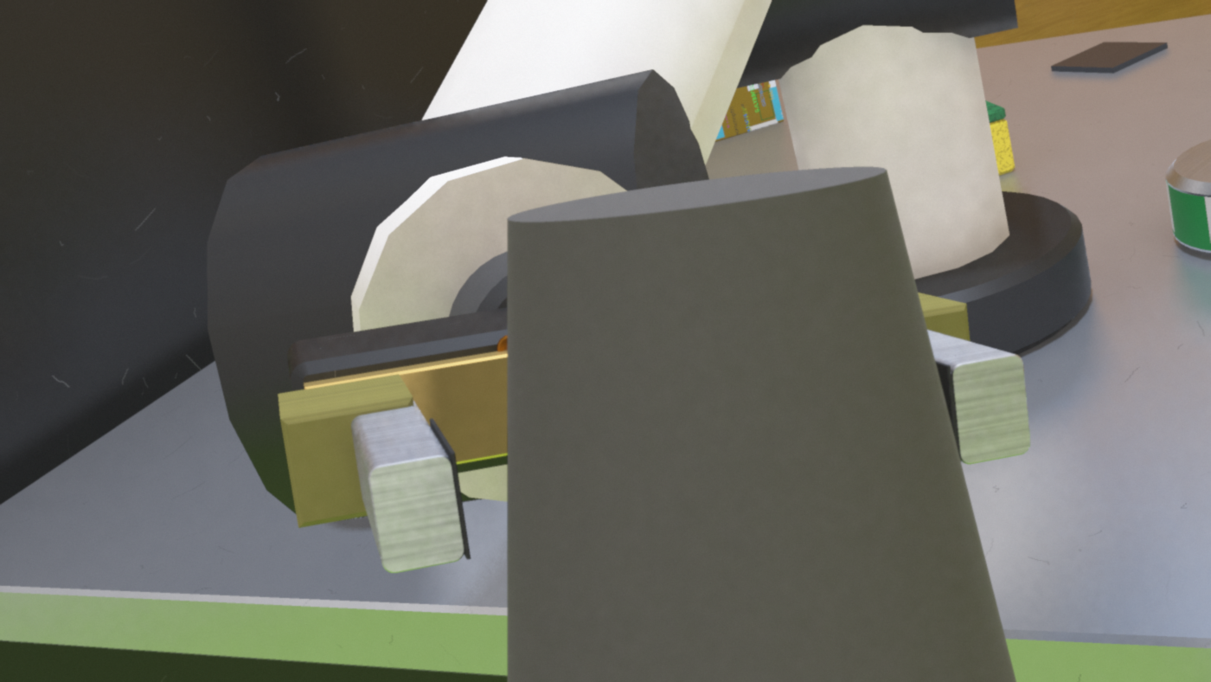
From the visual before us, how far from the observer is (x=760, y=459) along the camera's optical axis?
0.633 feet

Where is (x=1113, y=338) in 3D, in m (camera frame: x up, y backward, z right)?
(0.001, -0.643, 0.206)

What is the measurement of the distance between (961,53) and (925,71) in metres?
0.021

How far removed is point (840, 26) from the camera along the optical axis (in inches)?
24.68

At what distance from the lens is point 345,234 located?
406 millimetres

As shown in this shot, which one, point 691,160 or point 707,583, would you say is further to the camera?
point 691,160

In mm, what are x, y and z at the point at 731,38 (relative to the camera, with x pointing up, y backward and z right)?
(93, -487, 39)

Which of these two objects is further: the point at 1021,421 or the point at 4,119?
the point at 4,119

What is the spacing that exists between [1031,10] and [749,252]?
369.4cm

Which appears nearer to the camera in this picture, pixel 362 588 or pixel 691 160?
pixel 691 160

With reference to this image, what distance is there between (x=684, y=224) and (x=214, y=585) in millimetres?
498

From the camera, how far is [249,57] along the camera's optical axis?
39.85 inches

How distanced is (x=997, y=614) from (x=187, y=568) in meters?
0.509

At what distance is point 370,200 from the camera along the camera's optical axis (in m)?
0.408

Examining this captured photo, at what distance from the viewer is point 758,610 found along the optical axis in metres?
0.193

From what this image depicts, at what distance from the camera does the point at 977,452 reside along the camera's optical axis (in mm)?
240

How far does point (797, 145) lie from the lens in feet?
2.227

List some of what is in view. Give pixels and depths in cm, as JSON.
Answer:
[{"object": "tile", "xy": [1109, 57], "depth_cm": 103.2}]
